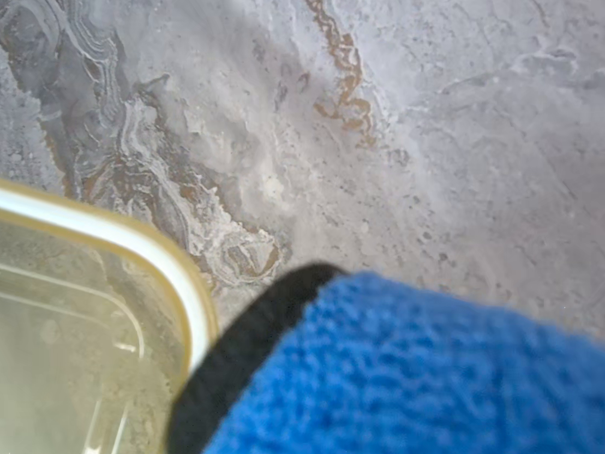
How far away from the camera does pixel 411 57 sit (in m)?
0.136

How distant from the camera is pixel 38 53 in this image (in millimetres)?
191

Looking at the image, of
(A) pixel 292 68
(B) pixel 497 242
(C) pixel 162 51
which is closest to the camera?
(B) pixel 497 242

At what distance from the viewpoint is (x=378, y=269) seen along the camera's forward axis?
0.125 m

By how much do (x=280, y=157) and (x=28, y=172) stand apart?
5.01 inches

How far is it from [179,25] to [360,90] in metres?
0.089

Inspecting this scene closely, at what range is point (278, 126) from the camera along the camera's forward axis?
146 millimetres

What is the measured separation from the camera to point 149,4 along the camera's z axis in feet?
0.577

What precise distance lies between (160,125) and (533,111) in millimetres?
143

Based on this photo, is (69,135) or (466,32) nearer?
(466,32)

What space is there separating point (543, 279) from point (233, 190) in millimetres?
111

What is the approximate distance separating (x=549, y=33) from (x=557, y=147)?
0.037 metres

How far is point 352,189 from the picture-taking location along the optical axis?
133 millimetres

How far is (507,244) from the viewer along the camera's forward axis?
0.379ft

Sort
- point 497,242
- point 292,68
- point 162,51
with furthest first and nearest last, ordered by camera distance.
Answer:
point 162,51 → point 292,68 → point 497,242

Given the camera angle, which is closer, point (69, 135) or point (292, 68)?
point (292, 68)

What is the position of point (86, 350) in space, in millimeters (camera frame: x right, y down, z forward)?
(-90, 49, 152)

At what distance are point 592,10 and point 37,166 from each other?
23.0 cm

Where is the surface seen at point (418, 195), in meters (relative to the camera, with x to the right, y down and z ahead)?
(0.040, -0.010, 0.126)

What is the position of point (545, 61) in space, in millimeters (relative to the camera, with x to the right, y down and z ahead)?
(80, -50, 123)

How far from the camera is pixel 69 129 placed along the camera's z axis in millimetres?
176

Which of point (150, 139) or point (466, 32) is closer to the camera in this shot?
point (466, 32)

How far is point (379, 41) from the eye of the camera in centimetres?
14.0
